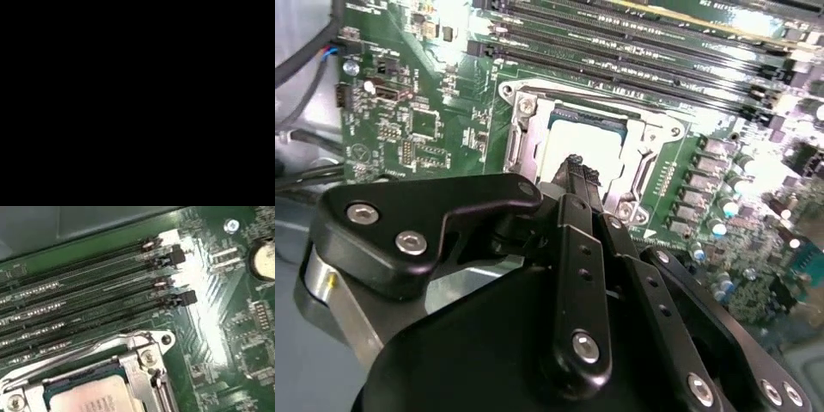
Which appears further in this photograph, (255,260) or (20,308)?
(255,260)

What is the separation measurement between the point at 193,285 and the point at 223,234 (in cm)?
3.2

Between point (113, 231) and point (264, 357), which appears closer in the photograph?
point (113, 231)

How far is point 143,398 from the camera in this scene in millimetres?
199

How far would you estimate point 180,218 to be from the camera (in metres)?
0.207

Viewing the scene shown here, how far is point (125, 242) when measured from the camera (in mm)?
199

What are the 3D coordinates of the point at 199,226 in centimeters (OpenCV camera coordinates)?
(3.2, -4.4, 20.9)

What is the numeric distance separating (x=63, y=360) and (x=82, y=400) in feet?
0.071

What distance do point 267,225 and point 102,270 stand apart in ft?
0.309

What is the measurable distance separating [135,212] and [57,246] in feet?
0.139

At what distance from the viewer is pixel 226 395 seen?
0.216 metres

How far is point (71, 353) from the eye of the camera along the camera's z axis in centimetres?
19.5

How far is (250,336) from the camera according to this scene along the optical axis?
21.8cm

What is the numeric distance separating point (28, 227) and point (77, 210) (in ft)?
0.061

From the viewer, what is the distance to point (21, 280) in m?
0.189

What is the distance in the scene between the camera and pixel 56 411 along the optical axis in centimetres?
19.0

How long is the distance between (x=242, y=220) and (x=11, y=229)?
0.135 meters

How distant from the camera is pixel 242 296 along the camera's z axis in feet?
0.709

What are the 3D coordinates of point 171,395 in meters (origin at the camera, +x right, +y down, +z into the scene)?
(0.017, 0.044, 0.204)

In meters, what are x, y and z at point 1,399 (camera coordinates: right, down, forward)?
(-0.067, 0.045, 0.187)
